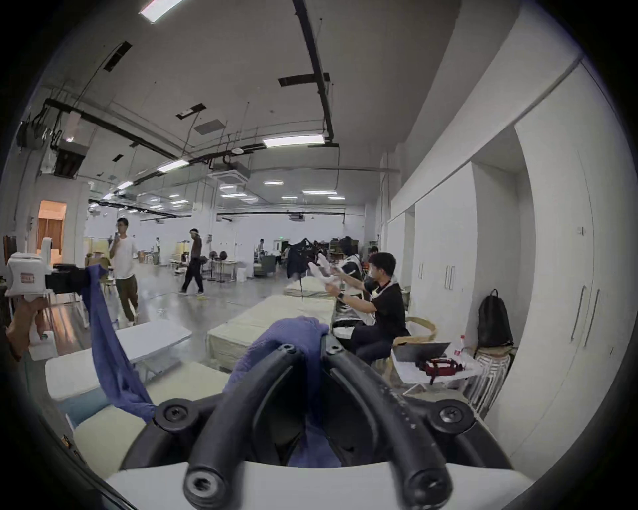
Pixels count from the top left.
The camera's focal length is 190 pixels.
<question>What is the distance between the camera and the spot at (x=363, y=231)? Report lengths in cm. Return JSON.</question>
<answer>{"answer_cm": 742.5}</answer>
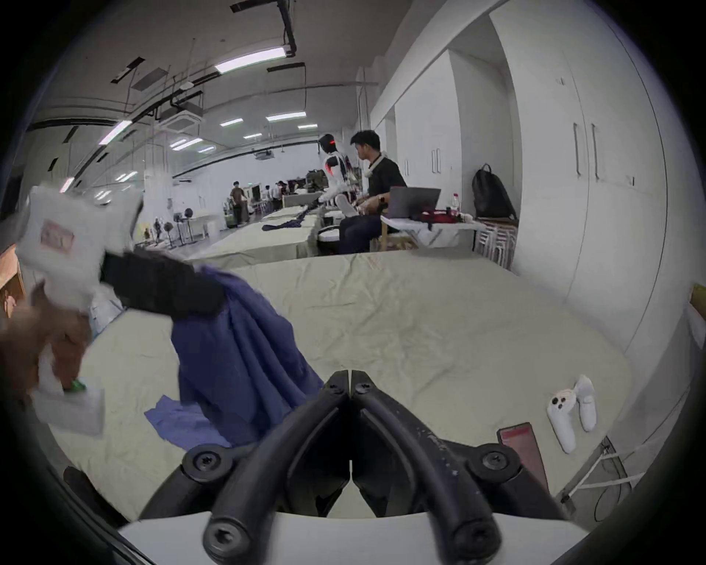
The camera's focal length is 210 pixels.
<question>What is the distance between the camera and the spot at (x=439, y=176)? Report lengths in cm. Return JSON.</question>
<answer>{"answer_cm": 185.3}</answer>
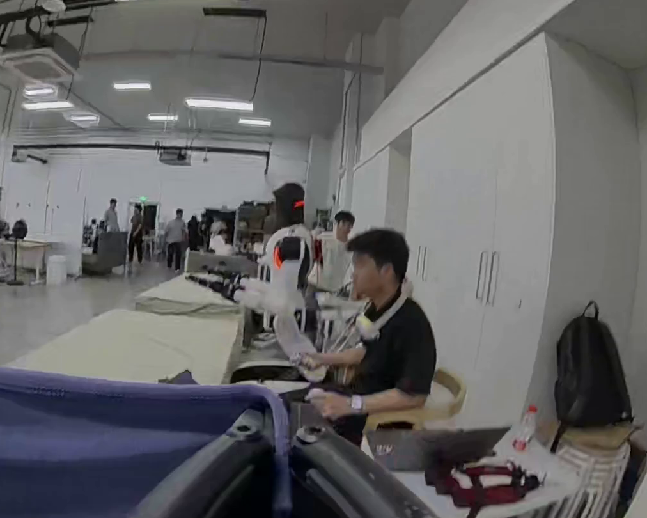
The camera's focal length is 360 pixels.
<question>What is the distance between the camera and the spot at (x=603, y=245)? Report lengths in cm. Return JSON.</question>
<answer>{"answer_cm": 134.6}</answer>
